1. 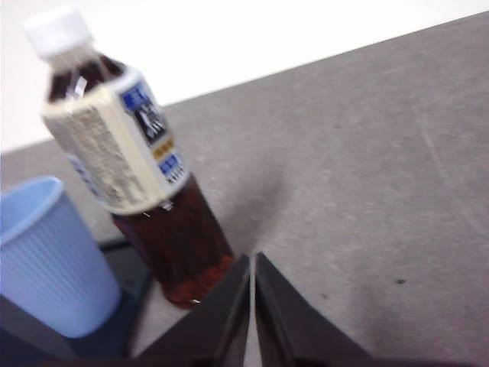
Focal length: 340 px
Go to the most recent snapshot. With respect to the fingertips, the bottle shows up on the left side of the frame.
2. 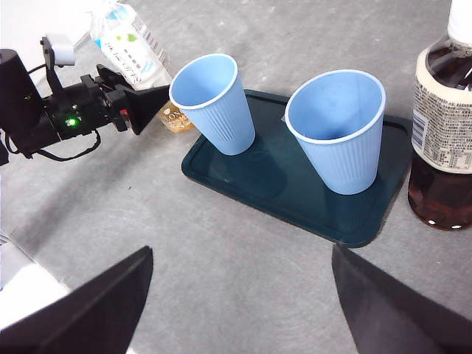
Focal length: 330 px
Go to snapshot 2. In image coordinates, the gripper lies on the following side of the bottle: left.
